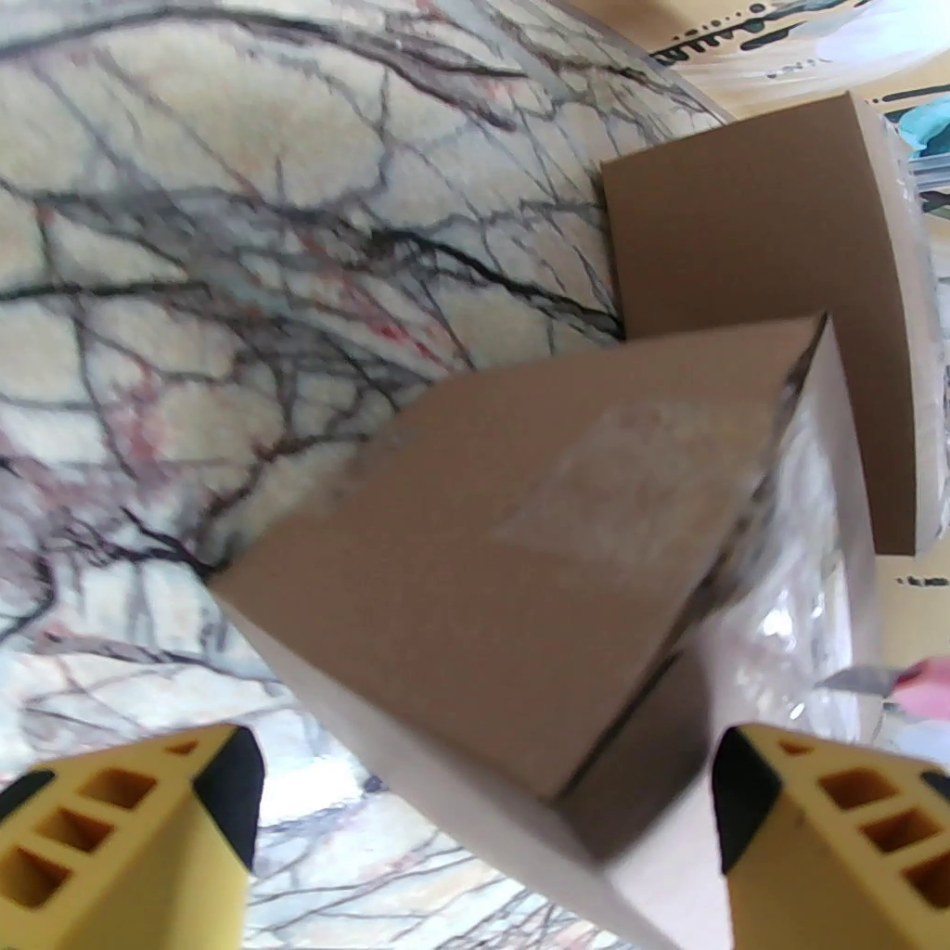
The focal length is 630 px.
<question>Sharing only one half of the picture, right or left, which half would mostly leave out the pink utility knife at x=921, y=690?</question>
<answer>Left</answer>
<question>In the camera image, with column numbers increasing rightward, does the pink utility knife at x=921, y=690 have a larger or smaller column number than the gripper?</question>
<answer>Larger</answer>
